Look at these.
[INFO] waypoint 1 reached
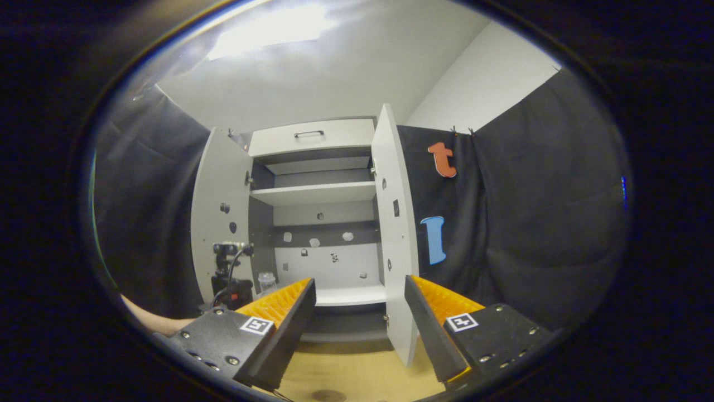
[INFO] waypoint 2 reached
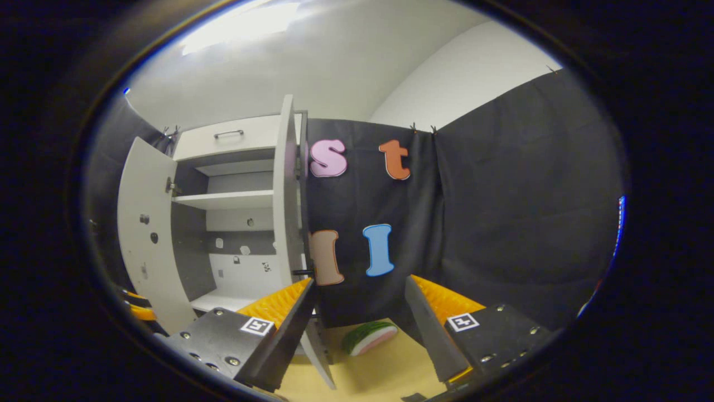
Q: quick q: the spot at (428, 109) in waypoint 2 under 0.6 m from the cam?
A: nope
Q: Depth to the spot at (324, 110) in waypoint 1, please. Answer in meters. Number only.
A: 2.047
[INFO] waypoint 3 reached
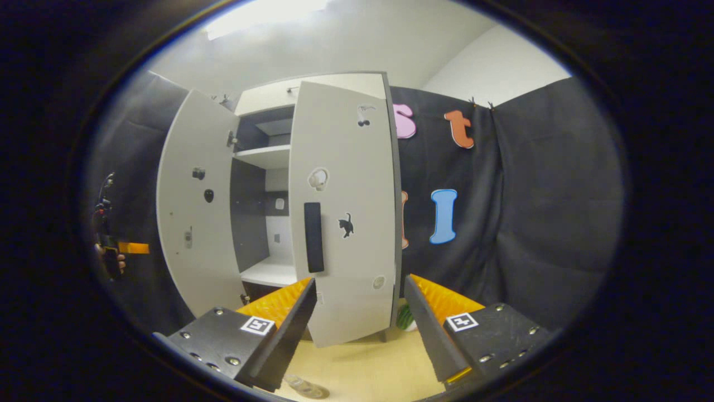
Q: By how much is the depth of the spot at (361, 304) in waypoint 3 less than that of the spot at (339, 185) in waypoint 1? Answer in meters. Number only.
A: 0.172
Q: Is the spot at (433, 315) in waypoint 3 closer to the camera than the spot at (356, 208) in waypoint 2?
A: yep
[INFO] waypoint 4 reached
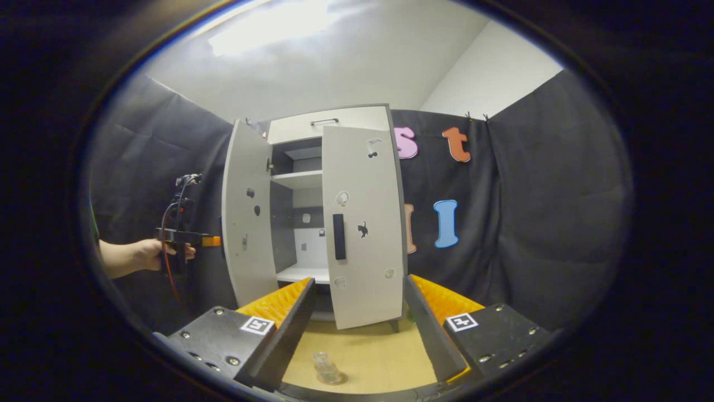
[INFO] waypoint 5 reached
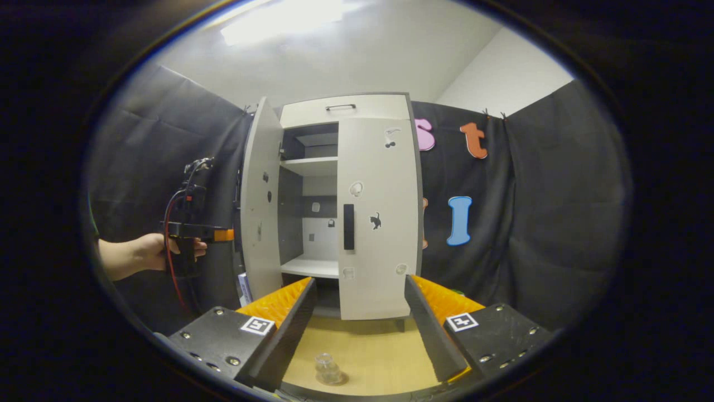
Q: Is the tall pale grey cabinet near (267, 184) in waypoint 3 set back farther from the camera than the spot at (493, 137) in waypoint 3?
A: nope
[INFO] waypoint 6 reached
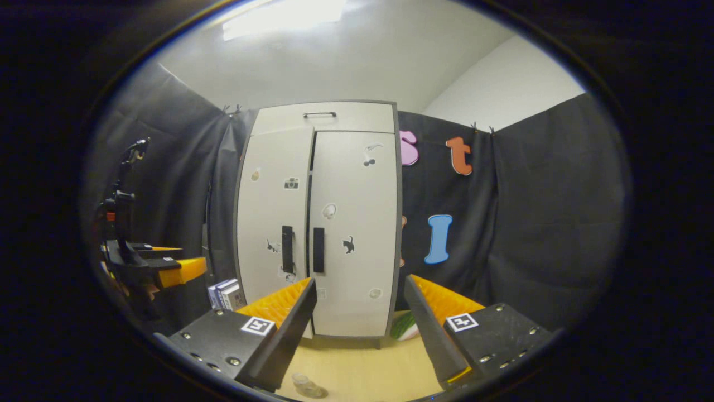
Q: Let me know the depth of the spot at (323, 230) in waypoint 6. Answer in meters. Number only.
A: 0.500
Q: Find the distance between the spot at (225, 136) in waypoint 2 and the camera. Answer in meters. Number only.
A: 0.446
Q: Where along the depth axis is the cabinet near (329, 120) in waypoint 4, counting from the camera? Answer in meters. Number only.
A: 0.634
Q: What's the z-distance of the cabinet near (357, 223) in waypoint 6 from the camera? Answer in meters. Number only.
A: 0.515
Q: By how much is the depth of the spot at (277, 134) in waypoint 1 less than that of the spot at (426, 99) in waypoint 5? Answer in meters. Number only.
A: 1.463
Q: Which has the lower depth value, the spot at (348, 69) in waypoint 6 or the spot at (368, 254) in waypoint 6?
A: spot at (368, 254) in waypoint 6
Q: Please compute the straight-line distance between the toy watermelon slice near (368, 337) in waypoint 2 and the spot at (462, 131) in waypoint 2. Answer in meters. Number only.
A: 1.342
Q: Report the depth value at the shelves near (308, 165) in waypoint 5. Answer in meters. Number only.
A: 0.656
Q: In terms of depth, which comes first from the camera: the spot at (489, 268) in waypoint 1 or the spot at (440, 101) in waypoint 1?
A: spot at (489, 268) in waypoint 1
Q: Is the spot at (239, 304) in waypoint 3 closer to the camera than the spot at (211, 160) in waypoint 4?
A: yep
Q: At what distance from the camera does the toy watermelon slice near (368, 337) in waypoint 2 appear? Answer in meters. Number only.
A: 0.537
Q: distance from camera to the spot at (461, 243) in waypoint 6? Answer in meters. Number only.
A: 0.911
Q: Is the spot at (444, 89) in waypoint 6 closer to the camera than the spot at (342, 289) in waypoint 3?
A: nope
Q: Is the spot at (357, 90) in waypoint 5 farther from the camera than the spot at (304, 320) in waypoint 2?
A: yep
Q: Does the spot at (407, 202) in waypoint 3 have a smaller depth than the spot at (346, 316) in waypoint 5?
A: nope
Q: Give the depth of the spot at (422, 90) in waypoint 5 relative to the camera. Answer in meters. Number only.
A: 1.871
